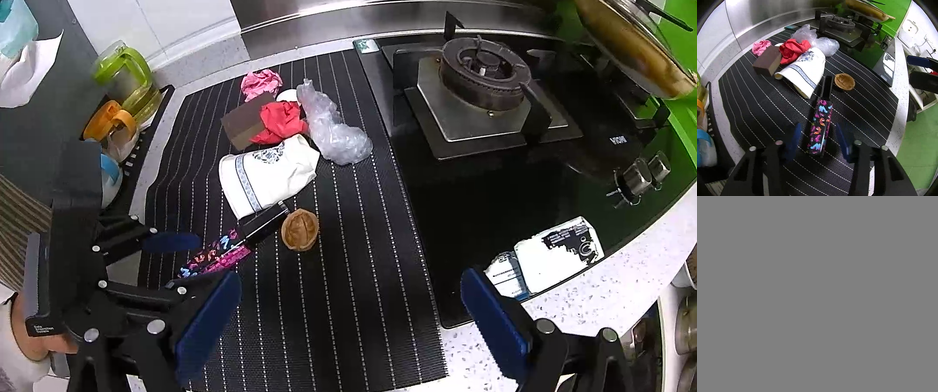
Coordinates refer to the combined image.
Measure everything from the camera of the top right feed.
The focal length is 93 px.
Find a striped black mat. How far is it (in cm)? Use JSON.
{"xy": [757, 105], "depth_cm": 13.8}
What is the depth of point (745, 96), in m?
0.143
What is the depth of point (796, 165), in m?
0.110
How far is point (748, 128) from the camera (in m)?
0.121
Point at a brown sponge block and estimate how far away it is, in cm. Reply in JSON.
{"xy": [767, 63], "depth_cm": 14.8}
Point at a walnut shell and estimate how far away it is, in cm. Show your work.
Position in the image: (845, 82)
Endpoints: (834, 76), (854, 87)
Apparent span = √((854 − 834)² + (87 − 76)²) = 23 px
Real span ≈ 3.9 cm
Depth = focal length × real span ÷ apparent span = 93 × 3.9 ÷ 23 = 15.8 cm
